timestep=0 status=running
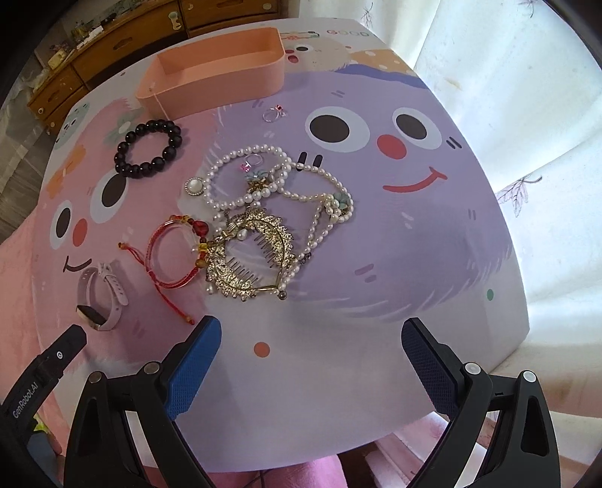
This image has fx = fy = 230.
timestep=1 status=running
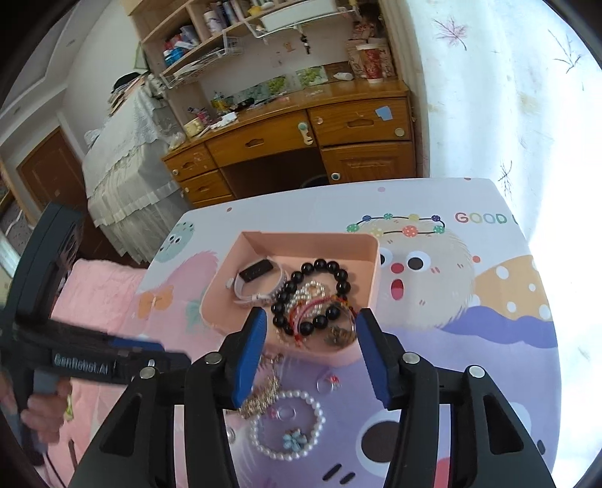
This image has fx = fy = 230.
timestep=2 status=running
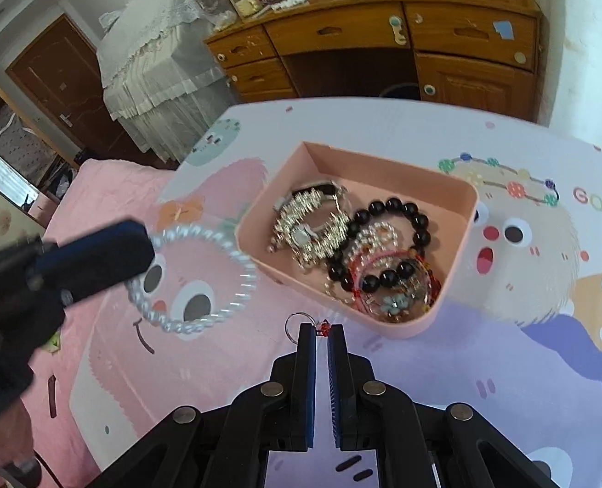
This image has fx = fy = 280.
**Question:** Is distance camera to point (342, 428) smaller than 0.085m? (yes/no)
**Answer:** Yes

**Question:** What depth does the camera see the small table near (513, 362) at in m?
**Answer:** 0.174

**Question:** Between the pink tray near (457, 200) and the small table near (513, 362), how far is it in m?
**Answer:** 0.165

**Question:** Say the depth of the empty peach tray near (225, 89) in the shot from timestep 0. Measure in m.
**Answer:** 0.200

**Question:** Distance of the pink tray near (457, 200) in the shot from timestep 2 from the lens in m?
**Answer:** 0.253

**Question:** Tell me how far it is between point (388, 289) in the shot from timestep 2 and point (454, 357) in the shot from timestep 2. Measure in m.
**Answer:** 0.085

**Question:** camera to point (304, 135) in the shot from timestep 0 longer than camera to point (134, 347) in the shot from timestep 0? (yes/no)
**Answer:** Yes

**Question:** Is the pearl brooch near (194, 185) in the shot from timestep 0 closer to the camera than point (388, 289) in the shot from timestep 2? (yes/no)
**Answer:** Yes

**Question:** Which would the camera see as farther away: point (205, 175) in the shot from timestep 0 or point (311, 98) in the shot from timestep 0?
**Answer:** point (311, 98) in the shot from timestep 0

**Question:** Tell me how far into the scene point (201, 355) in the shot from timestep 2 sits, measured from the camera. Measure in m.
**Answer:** 0.271

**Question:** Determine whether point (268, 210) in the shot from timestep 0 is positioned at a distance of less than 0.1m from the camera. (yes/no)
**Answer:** No

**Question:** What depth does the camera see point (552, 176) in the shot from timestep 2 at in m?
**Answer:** 0.238

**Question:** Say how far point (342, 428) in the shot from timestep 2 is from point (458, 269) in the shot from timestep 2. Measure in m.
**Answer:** 0.221

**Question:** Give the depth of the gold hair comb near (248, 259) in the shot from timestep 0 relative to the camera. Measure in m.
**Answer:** 0.197

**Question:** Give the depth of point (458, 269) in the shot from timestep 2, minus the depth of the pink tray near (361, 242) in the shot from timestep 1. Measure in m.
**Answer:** -0.059

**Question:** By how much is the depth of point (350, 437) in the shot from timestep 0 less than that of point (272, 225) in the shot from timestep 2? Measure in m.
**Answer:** 0.145

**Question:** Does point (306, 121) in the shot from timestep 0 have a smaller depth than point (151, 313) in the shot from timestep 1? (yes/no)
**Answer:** Yes

